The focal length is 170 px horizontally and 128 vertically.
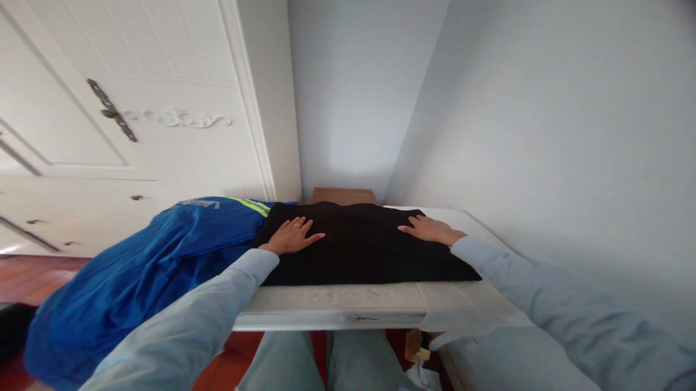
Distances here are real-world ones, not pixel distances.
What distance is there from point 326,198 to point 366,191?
369mm

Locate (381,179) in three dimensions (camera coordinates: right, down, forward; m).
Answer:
(0.312, -0.191, 1.446)

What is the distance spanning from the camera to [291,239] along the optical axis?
0.415m

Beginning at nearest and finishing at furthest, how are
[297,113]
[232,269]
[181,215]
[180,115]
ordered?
[232,269] < [181,215] < [180,115] < [297,113]

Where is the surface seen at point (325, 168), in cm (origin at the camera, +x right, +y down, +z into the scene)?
(-15.5, -29.5, 133.5)

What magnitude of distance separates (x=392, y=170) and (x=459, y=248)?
117.1 centimetres

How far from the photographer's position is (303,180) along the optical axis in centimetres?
138.8

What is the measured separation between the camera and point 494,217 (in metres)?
0.582

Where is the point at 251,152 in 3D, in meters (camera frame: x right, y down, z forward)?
(-0.356, -0.225, 0.647)

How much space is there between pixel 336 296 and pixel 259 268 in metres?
0.162

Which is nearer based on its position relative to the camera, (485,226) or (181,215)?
(181,215)

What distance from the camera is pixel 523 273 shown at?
25.4cm

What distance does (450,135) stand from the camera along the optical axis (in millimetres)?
799

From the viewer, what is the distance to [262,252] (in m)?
0.335

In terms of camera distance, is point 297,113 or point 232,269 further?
point 297,113

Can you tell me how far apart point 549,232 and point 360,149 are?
1.093 metres

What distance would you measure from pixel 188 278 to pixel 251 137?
0.570 meters

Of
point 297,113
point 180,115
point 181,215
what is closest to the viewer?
point 181,215

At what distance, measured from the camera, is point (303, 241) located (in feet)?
1.389

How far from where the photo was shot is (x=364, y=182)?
143.7cm

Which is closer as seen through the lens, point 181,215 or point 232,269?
point 232,269

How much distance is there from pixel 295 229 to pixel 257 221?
4.58 inches

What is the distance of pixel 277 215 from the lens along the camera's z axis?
536mm
